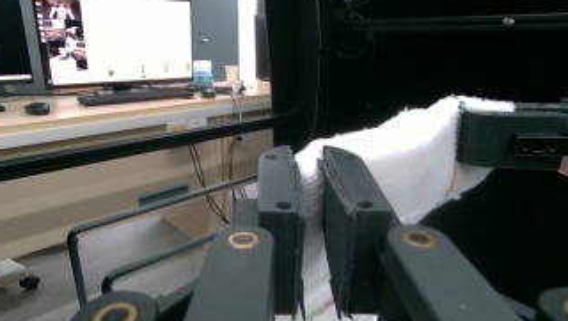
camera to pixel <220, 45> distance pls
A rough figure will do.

488 cm

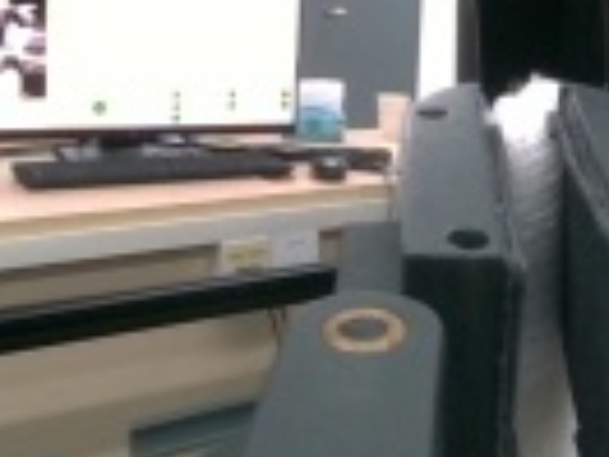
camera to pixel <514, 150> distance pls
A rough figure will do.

10 cm

